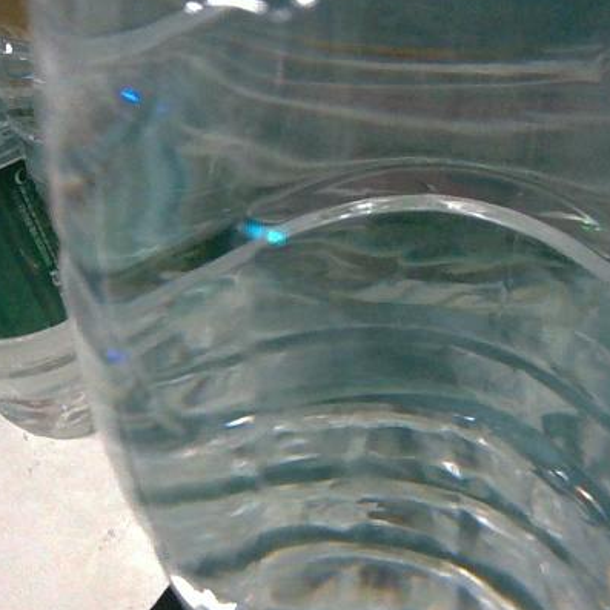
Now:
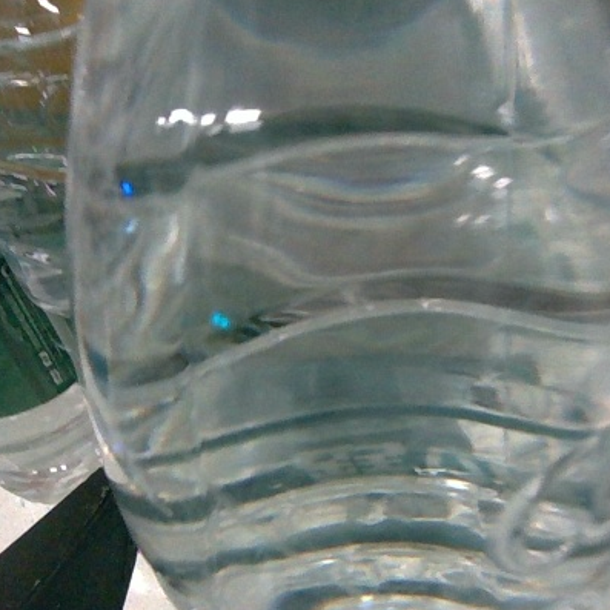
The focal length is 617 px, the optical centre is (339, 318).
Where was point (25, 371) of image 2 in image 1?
[35, 289]
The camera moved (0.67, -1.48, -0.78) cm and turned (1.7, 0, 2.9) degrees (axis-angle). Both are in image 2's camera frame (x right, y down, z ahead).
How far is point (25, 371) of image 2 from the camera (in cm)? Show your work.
In image 1: (35, 289)
Lens distortion: small
Corrected for the turn = (35, 289) rotated by (-1.7, 0, -2.9) degrees = (35, 323)
Parallax in y = 323 - 371 = -48 px
Pixels from centre = 323 - 318 = 5 px
Depth = (focal length × move down - pixels from centre × move ahead) / parallax = (617 × (-1.48) - 5 × (-0.78)) / (-48) = (-913.16 - (-3.9)) / (-48) = -909.26 / (-48) = 18.9 cm
